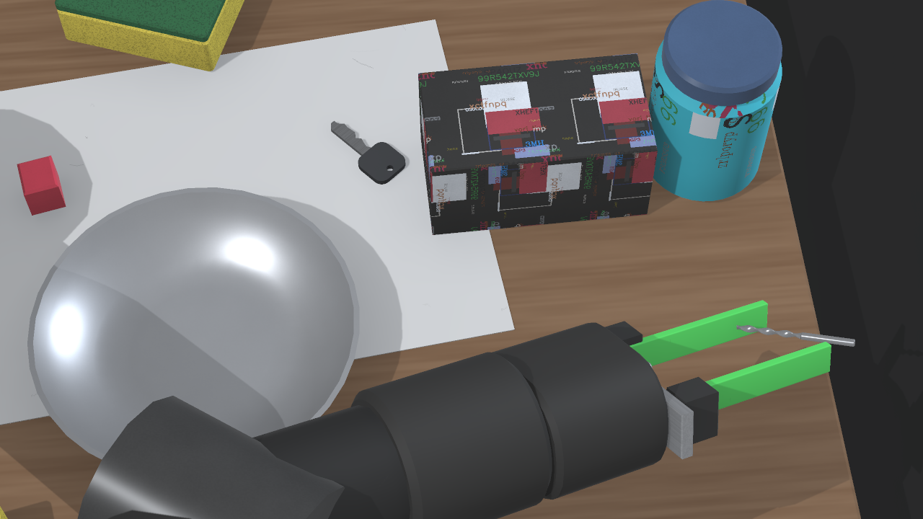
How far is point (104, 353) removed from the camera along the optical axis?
915 millimetres

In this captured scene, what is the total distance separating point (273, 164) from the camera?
0.984 meters

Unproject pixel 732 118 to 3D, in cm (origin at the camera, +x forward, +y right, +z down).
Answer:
(89.6, 14.2, -7.4)

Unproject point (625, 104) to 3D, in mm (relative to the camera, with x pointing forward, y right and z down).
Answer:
(926, 89, -84)

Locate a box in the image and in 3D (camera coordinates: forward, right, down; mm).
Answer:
(536, 143), at (913, 40, -62)

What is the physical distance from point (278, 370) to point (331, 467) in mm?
265

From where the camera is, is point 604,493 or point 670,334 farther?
point 604,493

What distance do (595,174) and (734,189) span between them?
0.294ft

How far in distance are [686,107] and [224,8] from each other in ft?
0.953

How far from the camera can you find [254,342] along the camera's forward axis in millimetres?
920

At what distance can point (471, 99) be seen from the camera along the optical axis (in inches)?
36.54

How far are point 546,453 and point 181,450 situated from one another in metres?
0.145

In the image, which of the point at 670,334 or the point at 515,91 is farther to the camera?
the point at 515,91

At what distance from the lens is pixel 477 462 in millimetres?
667

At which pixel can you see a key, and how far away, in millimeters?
(373, 156), 983 millimeters

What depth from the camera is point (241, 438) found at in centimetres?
65.4

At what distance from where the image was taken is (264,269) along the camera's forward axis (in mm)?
939

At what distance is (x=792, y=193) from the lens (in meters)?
1.141

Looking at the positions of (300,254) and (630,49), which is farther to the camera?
(630,49)
